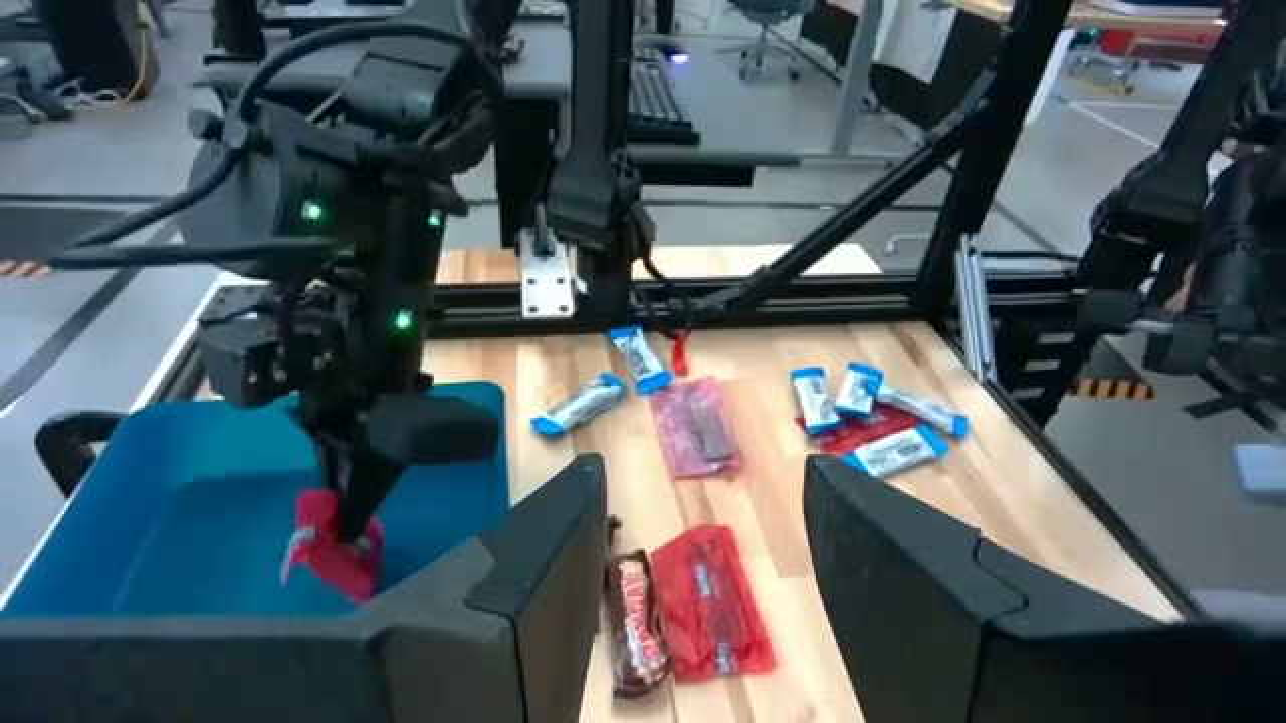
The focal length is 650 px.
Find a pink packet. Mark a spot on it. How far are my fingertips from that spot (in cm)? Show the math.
Where the fingertips would meet: at (709, 481), depth ≈ 11.0 cm
Pink packet: at (690, 410), depth ≈ 57.3 cm
Ahead = object depth − fingertip depth = 57.3 − 11.0 = 46.3 cm
Right of the fingertips ≈ 2.6 cm
Down from the fingertips ≈ 1.9 cm
Straight-line distance = √(ahead² + right² + down²) = √(46.3² + 2.6² + 1.9²) = 46.4 cm
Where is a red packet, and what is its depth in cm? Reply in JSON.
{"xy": [716, 635], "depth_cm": 40.2}
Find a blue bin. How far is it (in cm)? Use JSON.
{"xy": [171, 533], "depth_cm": 44.0}
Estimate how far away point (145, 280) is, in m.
2.19
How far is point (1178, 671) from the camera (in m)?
0.04
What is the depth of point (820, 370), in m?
0.61
